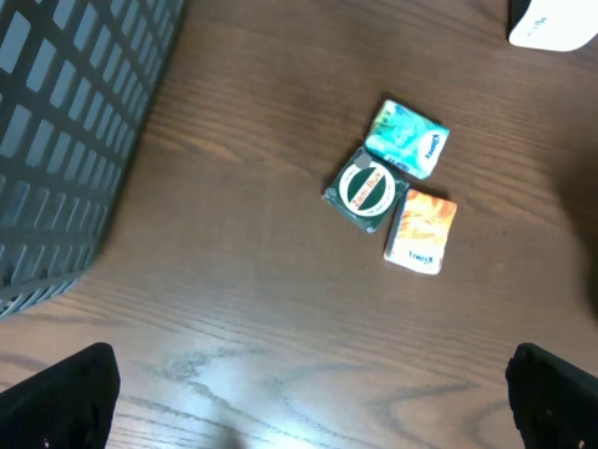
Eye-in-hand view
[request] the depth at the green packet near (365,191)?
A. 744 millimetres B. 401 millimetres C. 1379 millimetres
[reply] B. 401 millimetres
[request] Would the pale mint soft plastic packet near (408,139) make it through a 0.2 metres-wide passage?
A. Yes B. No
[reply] A. Yes
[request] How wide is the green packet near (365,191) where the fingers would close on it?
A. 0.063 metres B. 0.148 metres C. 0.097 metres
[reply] A. 0.063 metres
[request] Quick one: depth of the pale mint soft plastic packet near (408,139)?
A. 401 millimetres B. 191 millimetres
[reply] A. 401 millimetres
